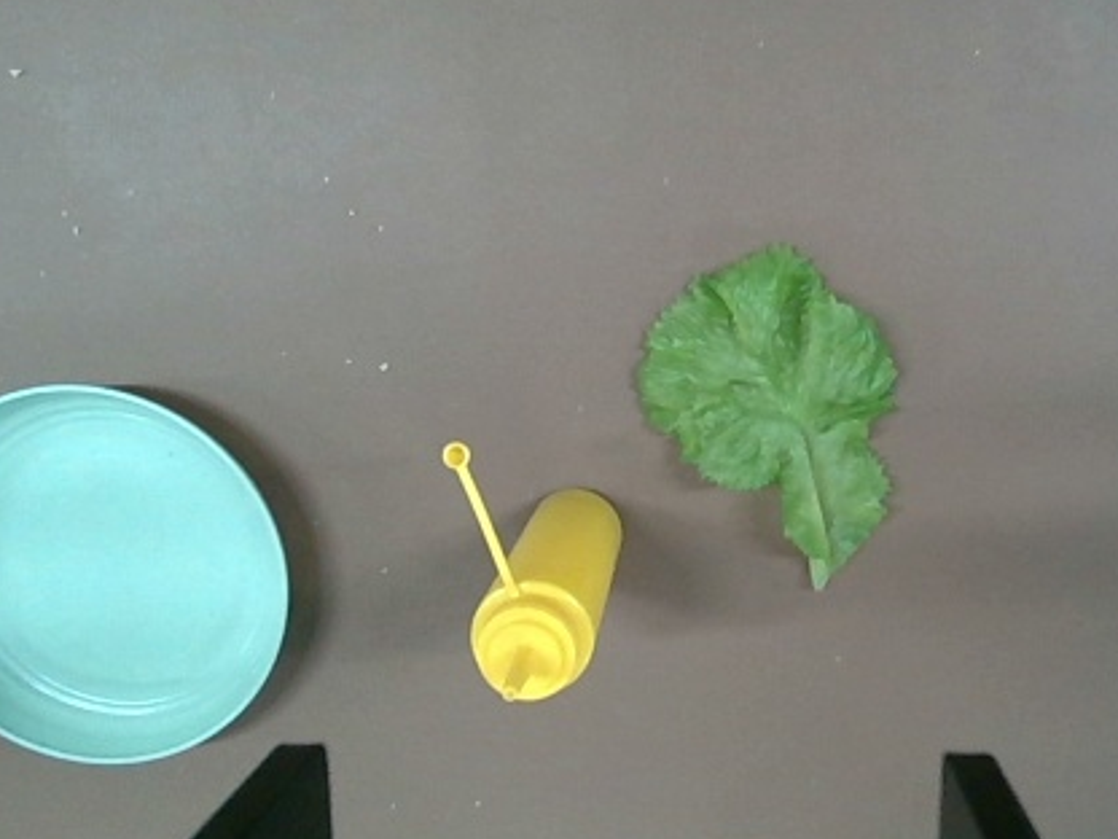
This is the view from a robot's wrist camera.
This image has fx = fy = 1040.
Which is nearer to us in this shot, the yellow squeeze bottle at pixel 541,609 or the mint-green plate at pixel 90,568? the yellow squeeze bottle
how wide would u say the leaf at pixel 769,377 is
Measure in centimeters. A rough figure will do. 14 cm
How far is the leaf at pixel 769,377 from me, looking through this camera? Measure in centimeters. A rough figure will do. 52 cm
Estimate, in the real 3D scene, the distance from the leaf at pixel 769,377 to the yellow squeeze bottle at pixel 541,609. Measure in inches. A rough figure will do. 7 in
